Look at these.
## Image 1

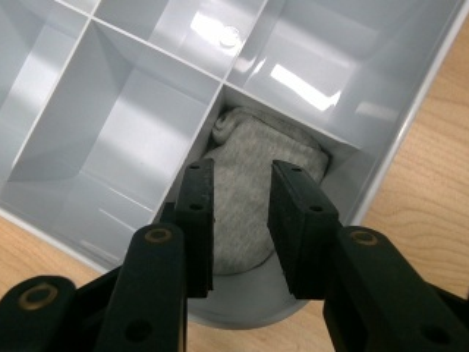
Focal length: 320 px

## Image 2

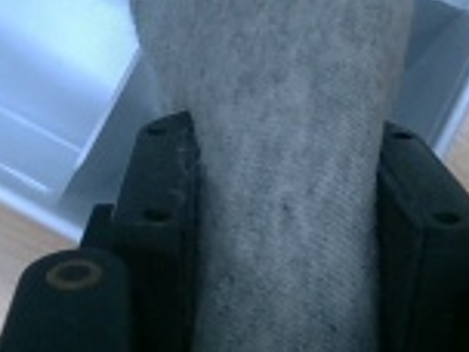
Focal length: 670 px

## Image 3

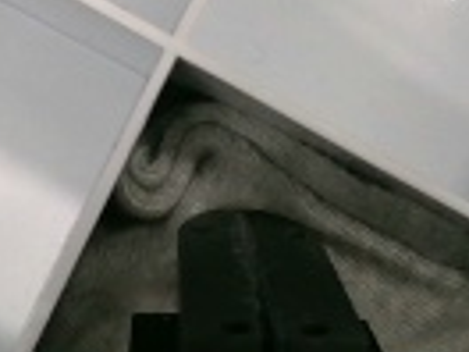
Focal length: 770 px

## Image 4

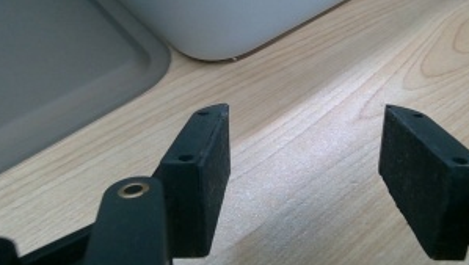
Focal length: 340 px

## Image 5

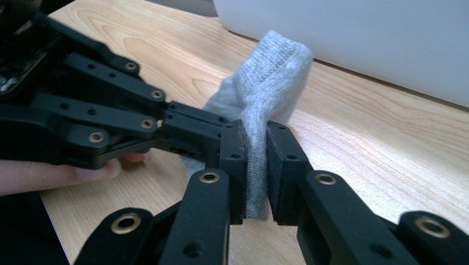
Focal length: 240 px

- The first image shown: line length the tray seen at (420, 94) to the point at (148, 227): 9.0 centimeters
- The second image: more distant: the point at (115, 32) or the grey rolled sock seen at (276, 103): the point at (115, 32)
